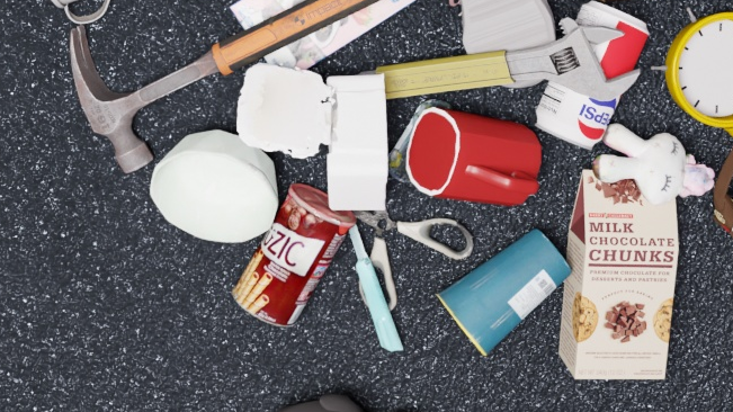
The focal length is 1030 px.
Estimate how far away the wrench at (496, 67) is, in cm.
97.1
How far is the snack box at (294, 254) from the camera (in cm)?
99.1
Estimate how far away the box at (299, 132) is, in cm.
92.4
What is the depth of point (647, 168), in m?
0.998
